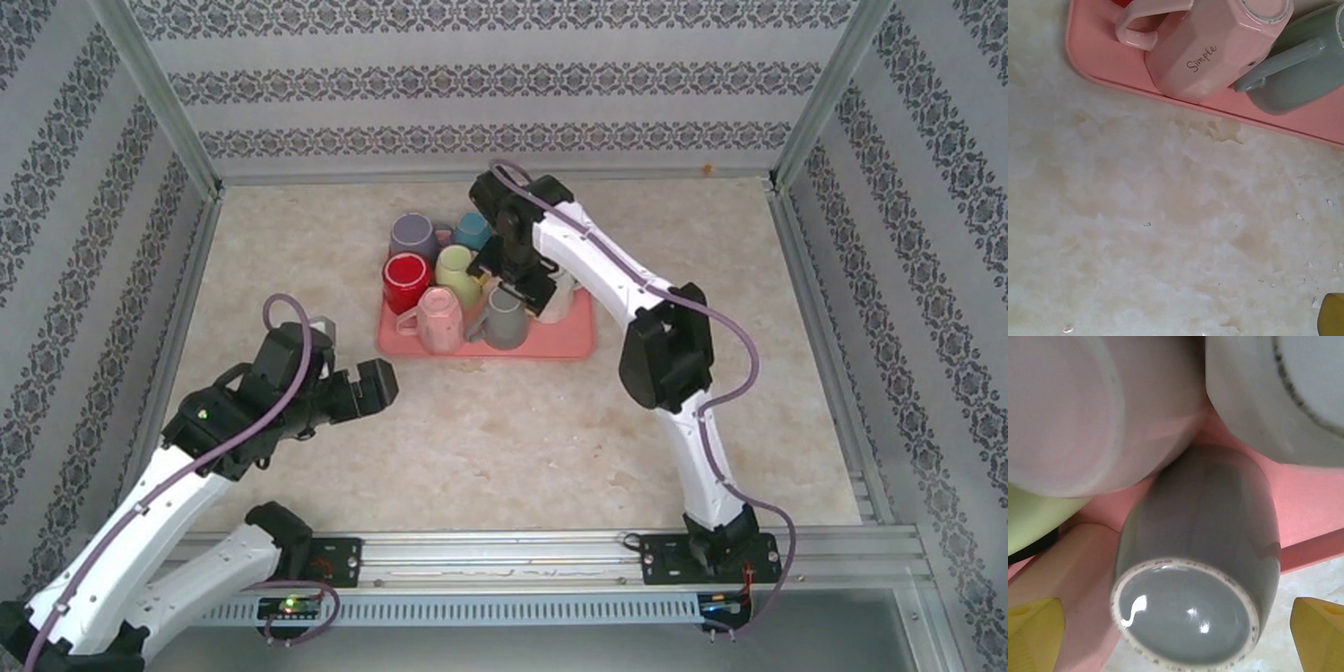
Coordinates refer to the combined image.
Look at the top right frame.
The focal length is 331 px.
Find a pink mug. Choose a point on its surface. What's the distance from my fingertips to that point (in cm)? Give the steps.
Where the fingertips would meet: at (1155, 307), depth ≈ 9.4 cm
Pink mug: at (1212, 41), depth ≈ 23.3 cm
Forward = object depth - fingertip depth = 23.3 - 9.4 = 13.9 cm
Right of the fingertips ≈ 4.2 cm
Down from the fingertips ≈ -13.8 cm
Distance = √(forward² + right² + down²) = √(13.9² + 4.2² + (-13.8)²) = 20.0 cm
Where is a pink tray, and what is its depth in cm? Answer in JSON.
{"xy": [1334, 113], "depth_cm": 39.6}
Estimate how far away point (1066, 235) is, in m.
0.27
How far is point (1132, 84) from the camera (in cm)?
30.0
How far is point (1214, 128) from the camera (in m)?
0.33
